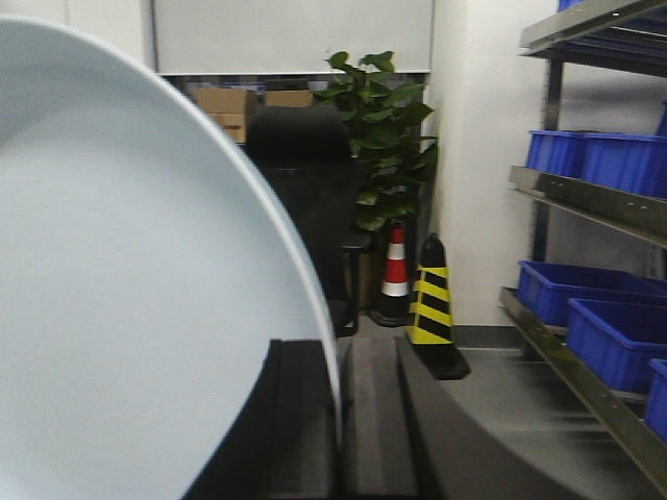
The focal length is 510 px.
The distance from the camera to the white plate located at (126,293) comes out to 14.1 cm.
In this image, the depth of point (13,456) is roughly 15.2 cm.
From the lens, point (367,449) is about 7.8 cm away.
